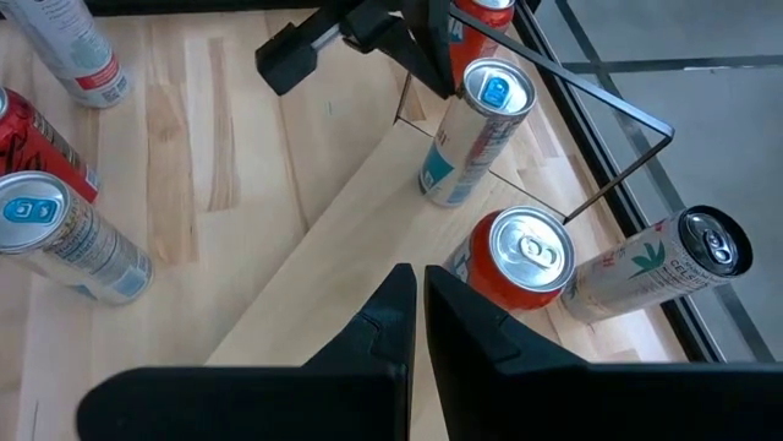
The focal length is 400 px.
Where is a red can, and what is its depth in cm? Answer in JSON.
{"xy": [512, 259], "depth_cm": 23.2}
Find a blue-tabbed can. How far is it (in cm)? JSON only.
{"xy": [493, 102], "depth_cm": 26.8}
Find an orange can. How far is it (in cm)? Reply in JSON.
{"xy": [471, 47], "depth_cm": 43.5}
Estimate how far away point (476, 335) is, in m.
0.068
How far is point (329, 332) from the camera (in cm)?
31.6
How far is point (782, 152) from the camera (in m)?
1.805
